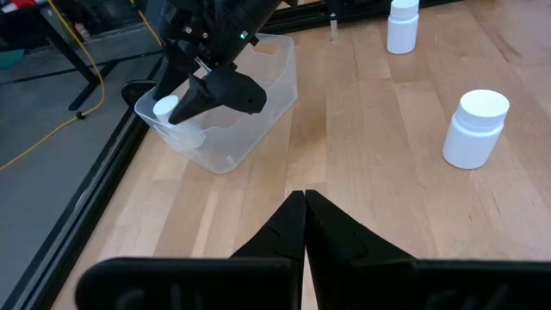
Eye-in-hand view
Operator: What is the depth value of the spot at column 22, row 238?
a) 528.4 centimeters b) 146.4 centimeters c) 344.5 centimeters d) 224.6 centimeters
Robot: b
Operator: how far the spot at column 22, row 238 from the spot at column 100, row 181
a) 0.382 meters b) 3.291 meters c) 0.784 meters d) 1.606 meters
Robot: d
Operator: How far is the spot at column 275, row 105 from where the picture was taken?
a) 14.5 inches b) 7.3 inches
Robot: a
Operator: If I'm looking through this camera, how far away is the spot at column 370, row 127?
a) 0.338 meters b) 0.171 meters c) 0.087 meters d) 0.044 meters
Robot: a
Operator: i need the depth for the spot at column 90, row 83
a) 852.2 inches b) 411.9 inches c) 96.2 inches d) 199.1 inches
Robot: c
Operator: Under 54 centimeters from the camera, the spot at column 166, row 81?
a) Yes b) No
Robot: a
